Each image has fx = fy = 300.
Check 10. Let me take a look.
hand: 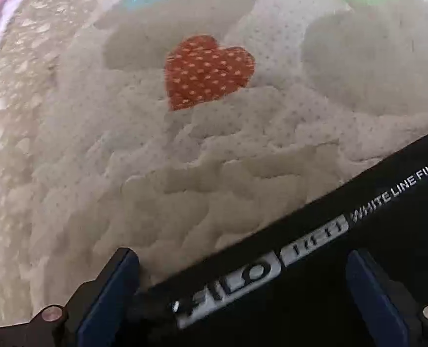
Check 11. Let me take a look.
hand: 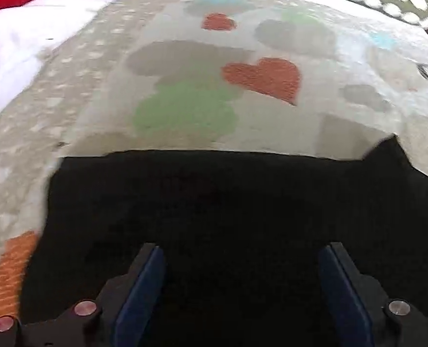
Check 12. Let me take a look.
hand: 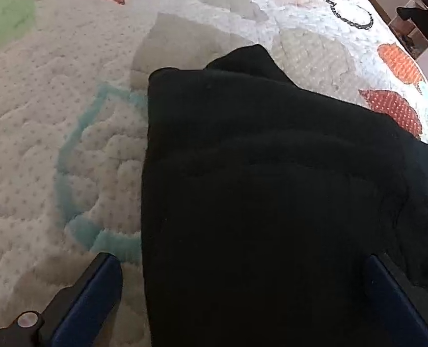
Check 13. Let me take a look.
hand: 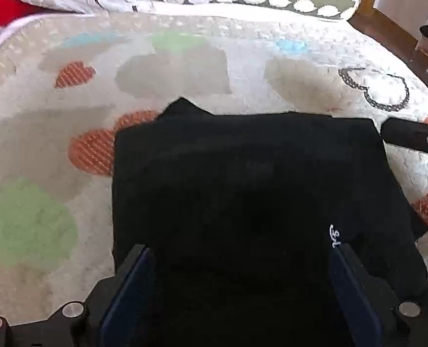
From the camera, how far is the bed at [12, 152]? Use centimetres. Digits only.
23.3

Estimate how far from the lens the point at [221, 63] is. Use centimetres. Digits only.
34.1

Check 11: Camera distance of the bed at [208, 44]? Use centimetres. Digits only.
36.3

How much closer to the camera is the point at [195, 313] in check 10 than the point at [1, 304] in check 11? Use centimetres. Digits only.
5.1

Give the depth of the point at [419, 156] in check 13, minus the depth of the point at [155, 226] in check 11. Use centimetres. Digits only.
7.9

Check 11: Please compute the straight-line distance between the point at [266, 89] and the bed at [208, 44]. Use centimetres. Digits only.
11.2

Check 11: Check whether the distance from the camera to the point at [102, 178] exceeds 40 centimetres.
nope

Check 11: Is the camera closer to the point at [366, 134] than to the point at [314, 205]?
nope

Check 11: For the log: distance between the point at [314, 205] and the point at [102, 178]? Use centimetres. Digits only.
14.3

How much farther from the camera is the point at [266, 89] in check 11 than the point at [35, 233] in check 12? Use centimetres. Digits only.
20.6

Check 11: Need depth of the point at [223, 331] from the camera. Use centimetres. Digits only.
15.1

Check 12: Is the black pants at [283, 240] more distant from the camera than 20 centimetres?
nope

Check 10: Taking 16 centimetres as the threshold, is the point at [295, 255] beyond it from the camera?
nope

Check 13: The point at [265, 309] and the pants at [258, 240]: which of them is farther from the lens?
pants at [258, 240]

